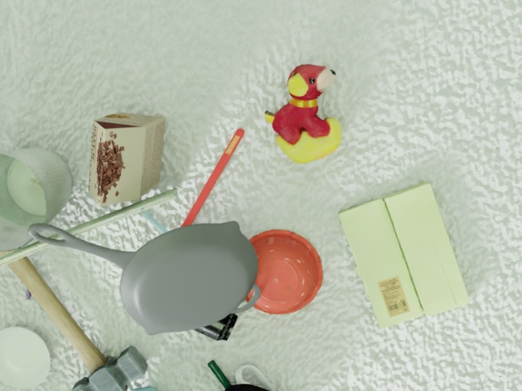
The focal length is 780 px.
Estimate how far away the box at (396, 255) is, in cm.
110.3
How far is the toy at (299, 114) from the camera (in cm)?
106.0
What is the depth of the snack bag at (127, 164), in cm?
103.5
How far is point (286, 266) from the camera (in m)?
1.103
